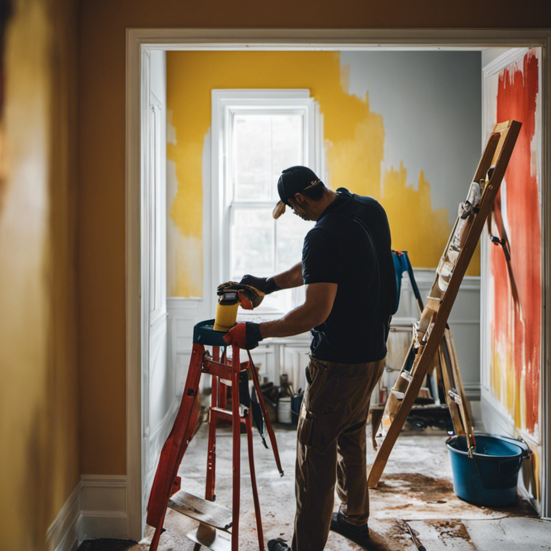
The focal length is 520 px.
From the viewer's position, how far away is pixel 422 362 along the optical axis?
8.77 ft

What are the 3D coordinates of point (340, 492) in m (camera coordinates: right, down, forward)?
(0.32, 1.06, 2.58)

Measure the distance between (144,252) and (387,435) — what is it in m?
1.57

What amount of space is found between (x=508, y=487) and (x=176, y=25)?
9.54 ft

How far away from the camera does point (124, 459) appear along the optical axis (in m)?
2.57

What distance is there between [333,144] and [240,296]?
8.40 ft

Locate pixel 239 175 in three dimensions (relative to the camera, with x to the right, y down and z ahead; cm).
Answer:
(-32, -87, 451)

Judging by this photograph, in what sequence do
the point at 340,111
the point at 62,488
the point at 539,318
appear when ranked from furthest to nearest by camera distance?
1. the point at 340,111
2. the point at 539,318
3. the point at 62,488

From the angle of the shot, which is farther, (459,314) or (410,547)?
(459,314)

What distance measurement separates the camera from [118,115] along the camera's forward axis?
98.1 inches

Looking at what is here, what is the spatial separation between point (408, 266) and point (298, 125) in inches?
61.5

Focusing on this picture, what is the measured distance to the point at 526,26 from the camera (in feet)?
8.25

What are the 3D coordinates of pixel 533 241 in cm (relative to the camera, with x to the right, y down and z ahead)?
(139, -18, 280)

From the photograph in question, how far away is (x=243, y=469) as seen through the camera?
3302 millimetres

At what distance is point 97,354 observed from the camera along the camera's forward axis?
255cm

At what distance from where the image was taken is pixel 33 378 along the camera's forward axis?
6.46 feet

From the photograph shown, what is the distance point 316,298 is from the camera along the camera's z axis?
77.8 inches

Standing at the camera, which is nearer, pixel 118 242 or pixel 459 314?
pixel 118 242

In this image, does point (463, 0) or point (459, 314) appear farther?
point (459, 314)

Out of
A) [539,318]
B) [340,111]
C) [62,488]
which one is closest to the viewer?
[62,488]

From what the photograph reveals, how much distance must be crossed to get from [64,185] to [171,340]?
217 centimetres

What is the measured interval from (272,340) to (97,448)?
2.00 metres

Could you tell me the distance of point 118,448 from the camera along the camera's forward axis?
2.57 m
